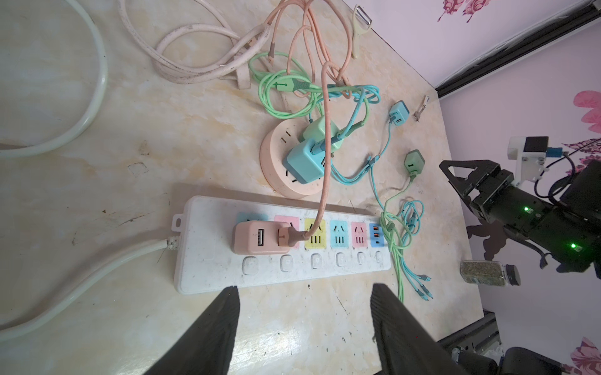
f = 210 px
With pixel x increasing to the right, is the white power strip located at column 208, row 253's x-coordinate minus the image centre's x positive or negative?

negative

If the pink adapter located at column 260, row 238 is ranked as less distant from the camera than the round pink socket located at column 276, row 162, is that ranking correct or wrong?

correct

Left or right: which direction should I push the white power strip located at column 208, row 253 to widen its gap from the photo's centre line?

left

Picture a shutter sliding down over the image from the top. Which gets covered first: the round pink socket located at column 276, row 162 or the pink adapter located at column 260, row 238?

the round pink socket

